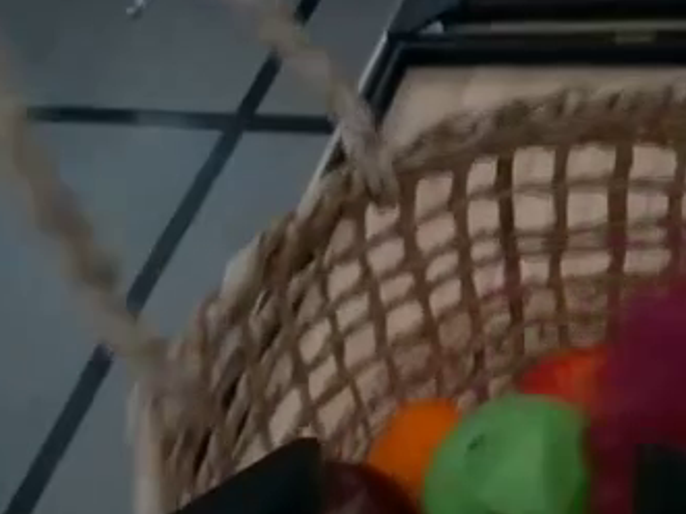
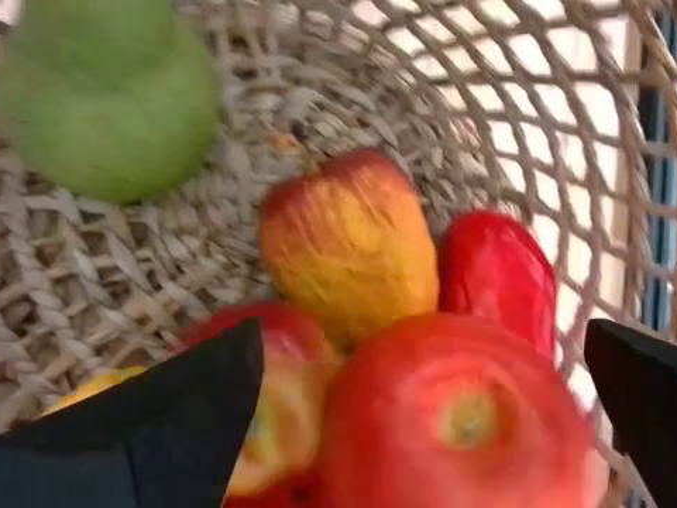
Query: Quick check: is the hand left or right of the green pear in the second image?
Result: Right
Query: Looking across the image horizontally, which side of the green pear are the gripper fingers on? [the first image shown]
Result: Left
